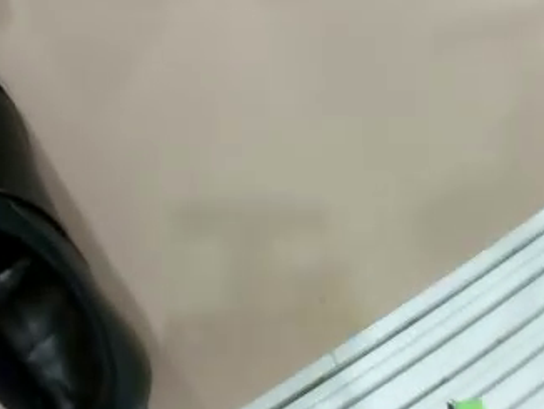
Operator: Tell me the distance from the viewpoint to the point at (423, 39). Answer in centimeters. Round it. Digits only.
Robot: 37
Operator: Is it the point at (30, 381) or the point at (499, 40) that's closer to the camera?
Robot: point at (30, 381)
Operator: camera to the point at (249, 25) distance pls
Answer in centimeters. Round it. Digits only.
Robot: 36
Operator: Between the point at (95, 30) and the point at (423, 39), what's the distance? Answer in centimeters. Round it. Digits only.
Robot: 20
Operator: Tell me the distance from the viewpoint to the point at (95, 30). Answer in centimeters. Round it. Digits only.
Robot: 35
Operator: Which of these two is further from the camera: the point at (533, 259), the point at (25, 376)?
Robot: point at (533, 259)
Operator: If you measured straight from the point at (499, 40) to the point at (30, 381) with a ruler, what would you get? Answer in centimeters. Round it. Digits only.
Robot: 34
